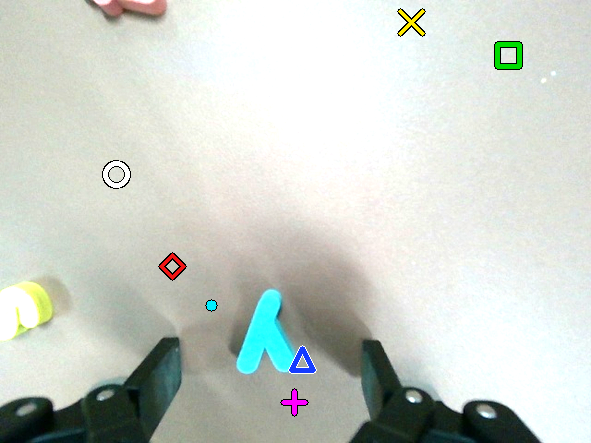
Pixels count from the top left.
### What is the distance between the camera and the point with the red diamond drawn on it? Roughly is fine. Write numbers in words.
six inches

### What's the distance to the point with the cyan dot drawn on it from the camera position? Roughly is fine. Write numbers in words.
six inches

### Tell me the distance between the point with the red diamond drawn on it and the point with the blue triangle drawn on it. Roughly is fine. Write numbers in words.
three inches

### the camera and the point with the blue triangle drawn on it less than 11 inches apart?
yes

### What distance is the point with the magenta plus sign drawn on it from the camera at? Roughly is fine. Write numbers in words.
six inches

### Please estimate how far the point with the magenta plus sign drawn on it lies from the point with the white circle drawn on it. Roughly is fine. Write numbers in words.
five inches

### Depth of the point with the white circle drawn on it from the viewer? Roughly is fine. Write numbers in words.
six inches

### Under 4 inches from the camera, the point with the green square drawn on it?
no

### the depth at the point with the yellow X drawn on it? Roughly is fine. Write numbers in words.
five inches

